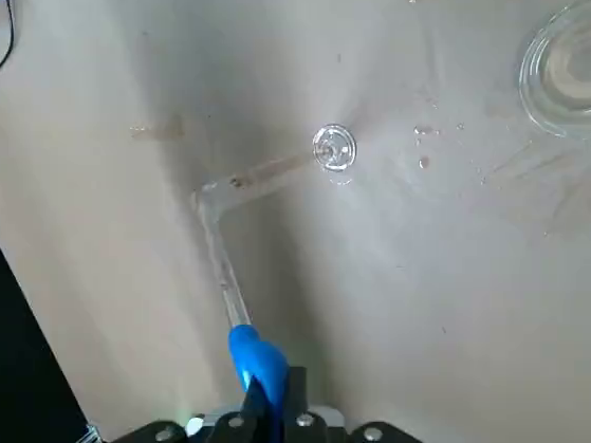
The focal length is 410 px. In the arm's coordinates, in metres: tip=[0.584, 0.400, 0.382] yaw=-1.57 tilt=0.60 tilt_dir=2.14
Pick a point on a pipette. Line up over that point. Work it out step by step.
Pipette: pixel (241, 335)
Spot straight below the gripper: (470, 167)
Gap right in the picture ≈ -0.014 m
Gap up in the picture ≈ 0.021 m (measured in the arm's xy plane; from this camera angle, the point appears below the landing spot)
Picture right, in the arm's axes = (cos(yaw), sin(yaw)) = (cos(-1.57), sin(-1.57)) = (0.001, -1.000)
Picture up, in the arm's axes = (-sin(yaw), cos(yaw)) = (1.000, 0.001)
Move = gap right × picture right + gap up × picture up = -0.014 × (0.001, -1.000) + 0.021 × (1.000, 0.001) = (0.021, 0.014) m
New position = tip + move = (0.584, 0.400) + (0.021, 0.014) = (0.605, 0.414) m
Length of the move = √(0.021² + 0.014²) = 0.025 m
Lined up before the move (within 0.02 m)? 0.025 ≥ 0.02, so no
